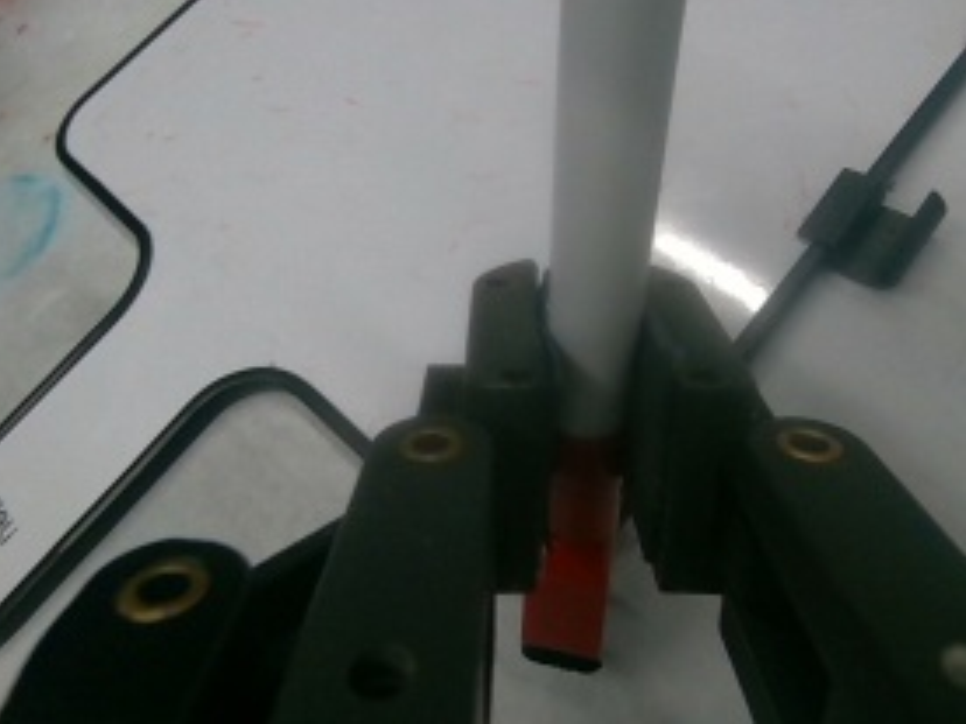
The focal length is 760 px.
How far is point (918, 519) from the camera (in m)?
0.061
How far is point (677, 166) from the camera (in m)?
0.152
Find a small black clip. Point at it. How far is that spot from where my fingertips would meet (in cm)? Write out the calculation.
Where the fingertips would meet: at (577, 348), depth ≈ 11.2 cm
Small black clip: at (869, 236), depth ≈ 13.2 cm
Ahead = object depth - fingertip depth = 13.2 - 11.2 = 2.0 cm
Right of the fingertips ≈ 5.3 cm
Down from the fingertips ≈ -1.8 cm
Total distance = sqrt(ahead^2 + right^2 + down^2) = sqrt(2.0^2 + 5.3^2 + (-1.8)^2) = 5.9 cm
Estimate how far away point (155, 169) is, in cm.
19.9
